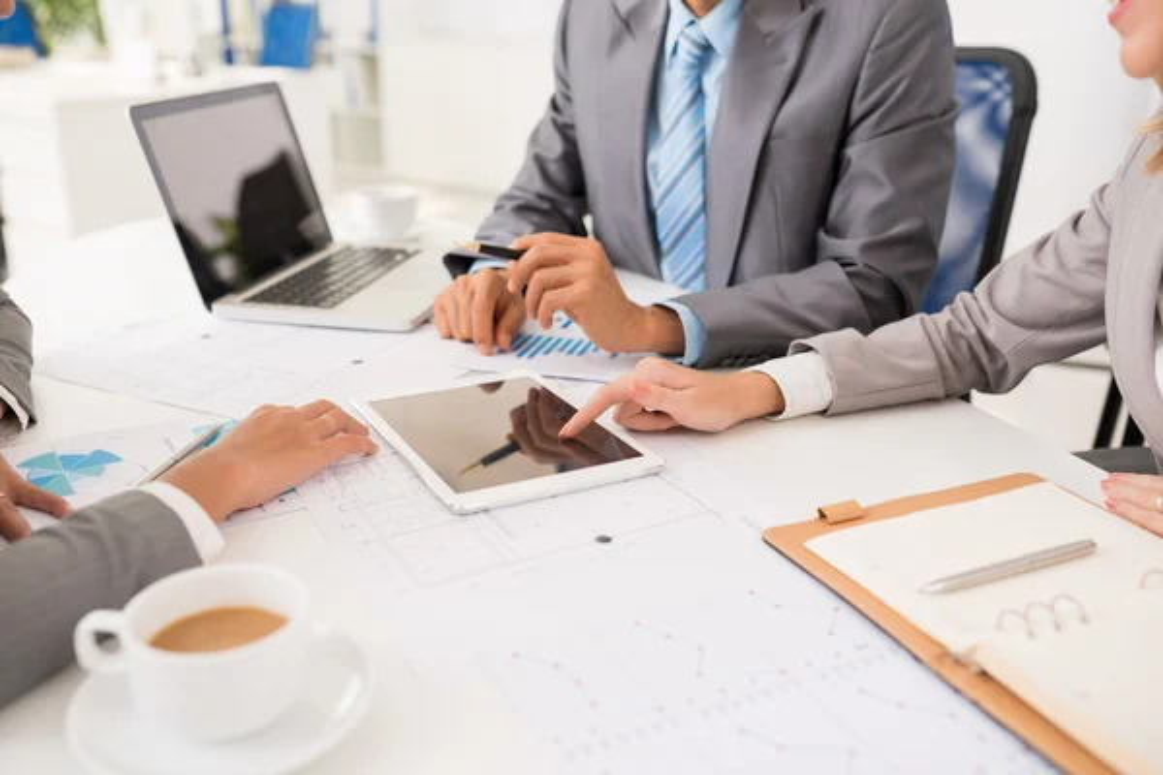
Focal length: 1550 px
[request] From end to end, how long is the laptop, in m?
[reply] 0.36
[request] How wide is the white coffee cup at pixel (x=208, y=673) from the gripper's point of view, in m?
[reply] 0.10
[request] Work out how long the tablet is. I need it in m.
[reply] 0.24
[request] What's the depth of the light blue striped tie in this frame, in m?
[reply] 1.58
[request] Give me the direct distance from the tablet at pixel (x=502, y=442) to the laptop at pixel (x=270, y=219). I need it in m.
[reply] 0.53
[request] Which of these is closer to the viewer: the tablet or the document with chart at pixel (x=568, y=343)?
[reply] tablet
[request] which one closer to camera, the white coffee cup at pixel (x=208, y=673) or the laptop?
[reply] white coffee cup
